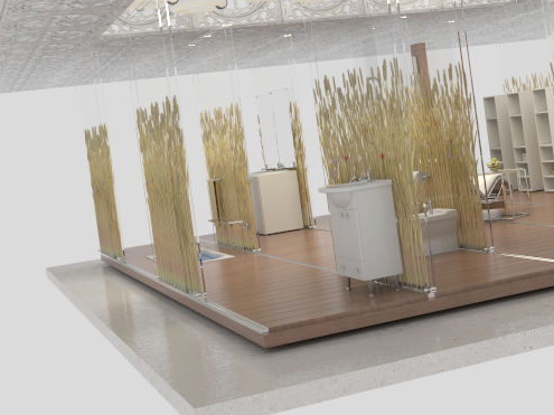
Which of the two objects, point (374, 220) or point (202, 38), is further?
point (202, 38)

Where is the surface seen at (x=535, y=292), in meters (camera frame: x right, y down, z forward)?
(1.96, 0.65, 7.44)

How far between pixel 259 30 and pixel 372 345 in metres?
8.20

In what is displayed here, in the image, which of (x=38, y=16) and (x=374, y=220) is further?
(x=38, y=16)

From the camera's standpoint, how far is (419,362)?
6.01 meters

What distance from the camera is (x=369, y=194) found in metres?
7.33

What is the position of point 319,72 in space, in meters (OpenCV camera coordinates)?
(0.36, -1.16, 8.46)

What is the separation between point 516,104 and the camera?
1441 cm

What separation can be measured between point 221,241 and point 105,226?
1.61 m

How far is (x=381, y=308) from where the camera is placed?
699 centimetres

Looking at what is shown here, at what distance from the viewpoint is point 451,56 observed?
875 cm

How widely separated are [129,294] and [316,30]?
3.80 metres

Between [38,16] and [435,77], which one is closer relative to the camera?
[435,77]

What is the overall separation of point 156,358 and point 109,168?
5.72 m

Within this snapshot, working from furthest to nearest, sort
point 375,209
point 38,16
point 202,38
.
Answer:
point 202,38 > point 38,16 > point 375,209

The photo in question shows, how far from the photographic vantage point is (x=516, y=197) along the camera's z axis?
13.7 metres

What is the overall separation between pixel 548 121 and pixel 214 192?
496 cm

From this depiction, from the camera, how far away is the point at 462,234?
9.09 meters

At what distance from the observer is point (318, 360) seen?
20.7 feet

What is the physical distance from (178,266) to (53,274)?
524cm

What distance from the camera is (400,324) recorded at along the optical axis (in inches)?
276

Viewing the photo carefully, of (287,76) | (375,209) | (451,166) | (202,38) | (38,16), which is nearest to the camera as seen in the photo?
(375,209)

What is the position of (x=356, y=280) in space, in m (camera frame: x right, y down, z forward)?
(0.66, 0.60, 8.26)
